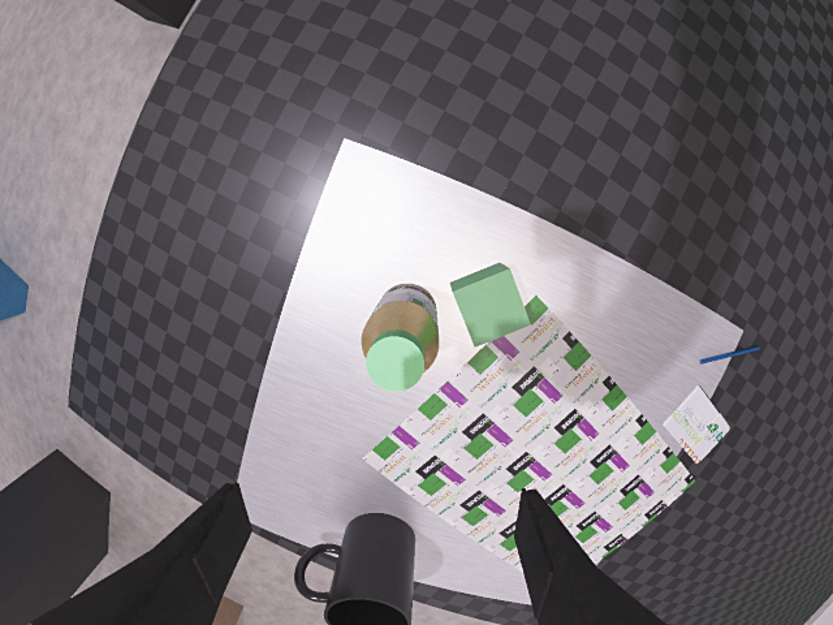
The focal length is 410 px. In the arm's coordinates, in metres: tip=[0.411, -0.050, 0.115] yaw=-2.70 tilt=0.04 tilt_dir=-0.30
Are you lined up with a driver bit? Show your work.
Driver bit: at (729, 354)
Where the gripper would land: (406, 351)
Error right in the image: about 0.307 m
Error up in the image: about -0.050 m
Image right, in the arm's axes = (cos(yaw), sin(yaw)) = (cos(-2.70), sin(-2.70)) = (-0.904, -0.427)
Image up, in the arm's axes = (-sin(yaw), cos(yaw)) = (0.427, -0.904)
Move = error right * image right + error up * image up = 0.307 * (-0.904, -0.427) + (-0.050) * (0.427, -0.904) = (-0.299, -0.086) m
New position = tip + move = (0.411, -0.050) + (-0.299, -0.086) = (0.112, -0.136) m
Length of the move = sqrt((-0.299)^2 + (-0.086)^2) = 0.311 m
Lined up (within 0.02 m)? 0.311 >= 0.02, so no
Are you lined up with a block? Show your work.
Block: at (490, 304)
Where the gripper would land: (406, 351)
Error right in the image: about 0.054 m
Error up in the image: about 0.008 m
Image right, in the arm's axes = (cos(yaw), sin(yaw)) = (cos(-2.70), sin(-2.70)) = (-0.904, -0.427)
Image up, in the arm's axes = (-sin(yaw), cos(yaw)) = (0.427, -0.904)
Move = error right * image right + error up * image up = 0.054 * (-0.904, -0.427) + 0.008 * (0.427, -0.904) = (-0.045, -0.030) m
New position = tip + move = (0.411, -0.050) + (-0.045, -0.030) = (0.366, -0.080) m
Length of the move = sqrt((-0.045)^2 + (-0.030)^2) = 0.054 m
Lined up (within 0.02 m)? 0.054 >= 0.02, so no
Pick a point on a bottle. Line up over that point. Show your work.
Bottle: at (398, 340)
Where the gripper would land: (406, 351)
Error right in the image: about -0.003 m
Error up in the image: about 0.006 m
Image right, in the arm's axes = (cos(yaw), sin(yaw)) = (cos(-2.70), sin(-2.70)) = (-0.904, -0.427)
Image up, in the arm's axes = (-sin(yaw), cos(yaw)) = (0.427, -0.904)
Move = error right * image right + error up * image up = -0.003 * (-0.904, -0.427) + 0.006 * (0.427, -0.904) = (0.005, -0.004) m
New position = tip + move = (0.411, -0.050) + (0.005, -0.004) = (0.416, -0.054) m
Length of the move = sqrt(0.005^2 + (-0.004)^2) = 0.006 m
Lined up before moving (within 0.02 m)? 0.006 < 0.02, so yes
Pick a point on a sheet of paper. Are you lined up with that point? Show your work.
Sheet of paper: at (534, 440)
Where the gripper would land: (406, 351)
Error right in the image: about 0.107 m
Error up in the image: about -0.126 m
Image right, in the arm's axes = (cos(yaw), sin(yaw)) = (cos(-2.70), sin(-2.70)) = (-0.904, -0.427)
Image up, in the arm's axes = (-sin(yaw), cos(yaw)) = (0.427, -0.904)
Move = error right * image right + error up * image up = 0.107 * (-0.904, -0.427) + (-0.126) * (0.427, -0.904) = (-0.151, 0.068) m
New position = tip + move = (0.411, -0.050) + (-0.151, 0.068) = (0.260, 0.018) m
Length of the move = sqrt((-0.151)^2 + 0.068^2) = 0.166 m
Lined up (within 0.02 m)? 0.166 >= 0.02, so no
